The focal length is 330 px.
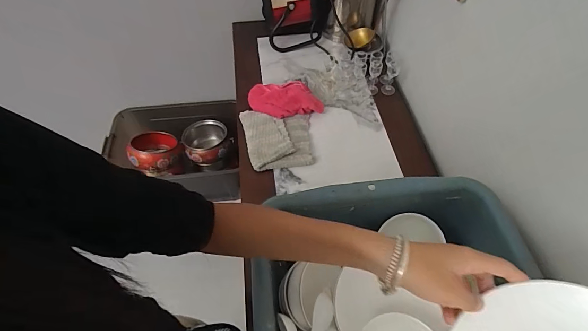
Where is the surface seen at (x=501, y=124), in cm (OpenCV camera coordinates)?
(50.3, -10.0, 81.1)

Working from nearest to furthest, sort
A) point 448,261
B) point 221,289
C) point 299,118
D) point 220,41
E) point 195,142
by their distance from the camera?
1. point 448,261
2. point 221,289
3. point 299,118
4. point 220,41
5. point 195,142

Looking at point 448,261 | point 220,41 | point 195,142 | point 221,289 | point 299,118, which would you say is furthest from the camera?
point 195,142

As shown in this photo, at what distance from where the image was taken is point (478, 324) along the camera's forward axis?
0.316 metres

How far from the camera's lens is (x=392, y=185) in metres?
0.533

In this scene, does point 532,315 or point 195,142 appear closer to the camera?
point 532,315

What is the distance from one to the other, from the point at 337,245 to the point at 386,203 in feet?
0.800

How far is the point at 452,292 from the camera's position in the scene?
28.8cm

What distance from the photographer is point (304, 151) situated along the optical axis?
741mm

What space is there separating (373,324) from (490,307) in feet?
0.548

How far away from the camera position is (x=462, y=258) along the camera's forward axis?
0.304 metres

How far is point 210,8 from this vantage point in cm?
104.7

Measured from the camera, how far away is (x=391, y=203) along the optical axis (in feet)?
1.772

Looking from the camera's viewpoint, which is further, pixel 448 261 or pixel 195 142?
pixel 195 142

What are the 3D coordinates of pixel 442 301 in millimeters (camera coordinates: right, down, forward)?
(128, 117, 289)

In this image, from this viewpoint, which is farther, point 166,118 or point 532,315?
point 166,118

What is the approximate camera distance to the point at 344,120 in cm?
82.5

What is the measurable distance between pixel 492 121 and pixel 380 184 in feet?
1.545

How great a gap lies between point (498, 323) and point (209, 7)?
1076 millimetres

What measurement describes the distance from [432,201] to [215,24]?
901 millimetres

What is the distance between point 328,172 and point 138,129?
0.908 metres

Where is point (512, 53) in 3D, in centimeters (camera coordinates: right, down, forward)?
(47.0, -24.1, 71.9)

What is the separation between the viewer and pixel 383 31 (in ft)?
3.101
